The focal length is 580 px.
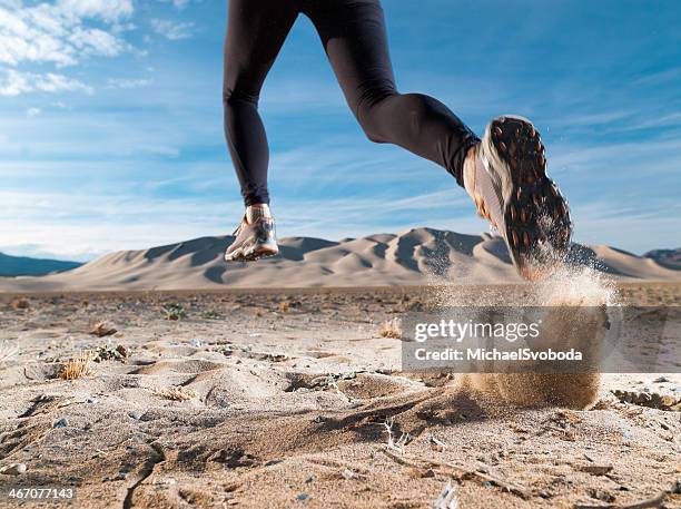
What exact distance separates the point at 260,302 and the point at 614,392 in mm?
13401

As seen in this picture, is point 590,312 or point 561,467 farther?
point 590,312

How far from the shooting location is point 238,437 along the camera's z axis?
92.4 inches

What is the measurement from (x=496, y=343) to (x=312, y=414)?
930 mm

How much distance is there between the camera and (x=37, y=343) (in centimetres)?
654

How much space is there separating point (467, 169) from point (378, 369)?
9.27 feet

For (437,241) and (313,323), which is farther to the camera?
(437,241)

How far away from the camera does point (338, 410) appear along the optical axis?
2664mm

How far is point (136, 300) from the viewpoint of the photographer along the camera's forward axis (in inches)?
765

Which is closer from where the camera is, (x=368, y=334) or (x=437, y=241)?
(x=368, y=334)

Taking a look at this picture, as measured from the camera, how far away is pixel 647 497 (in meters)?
1.75

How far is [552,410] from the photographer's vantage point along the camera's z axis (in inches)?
100

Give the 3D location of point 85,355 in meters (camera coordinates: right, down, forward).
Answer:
(-1.85, 0.73, 4.23)

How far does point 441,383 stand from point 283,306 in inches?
371

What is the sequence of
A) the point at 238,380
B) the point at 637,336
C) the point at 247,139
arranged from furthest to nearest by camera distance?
the point at 637,336
the point at 238,380
the point at 247,139

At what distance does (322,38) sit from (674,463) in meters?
2.05

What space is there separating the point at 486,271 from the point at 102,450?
6183 cm

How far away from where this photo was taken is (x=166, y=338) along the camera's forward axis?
7.32 meters

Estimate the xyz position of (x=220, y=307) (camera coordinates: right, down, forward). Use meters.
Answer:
(-2.81, 1.26, 13.76)

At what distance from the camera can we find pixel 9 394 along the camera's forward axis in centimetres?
327

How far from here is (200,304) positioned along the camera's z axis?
15367mm

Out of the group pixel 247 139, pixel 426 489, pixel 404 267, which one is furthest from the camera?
pixel 404 267

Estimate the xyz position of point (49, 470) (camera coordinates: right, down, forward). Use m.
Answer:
(-1.07, 0.80, 2.16)
